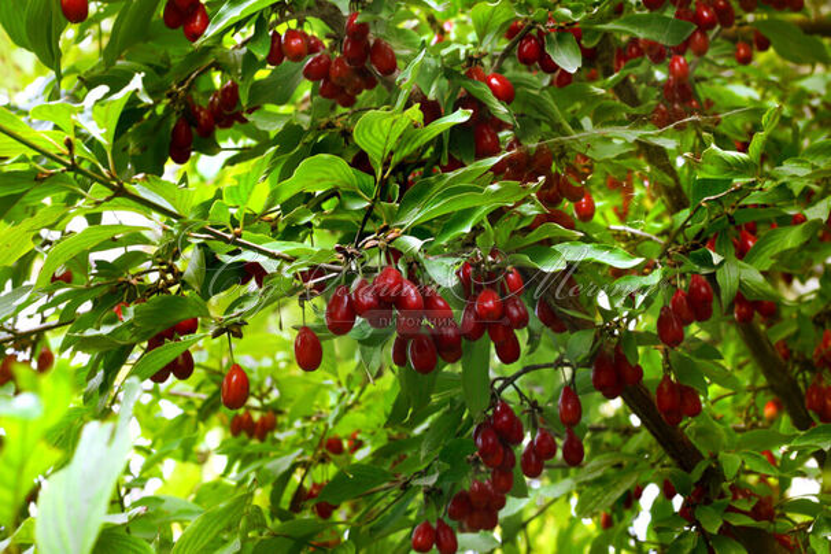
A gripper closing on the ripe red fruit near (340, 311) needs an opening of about 1.2 centimetres.
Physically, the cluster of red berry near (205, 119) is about 4.9 centimetres in length.
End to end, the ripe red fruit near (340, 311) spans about 2.1 centimetres.
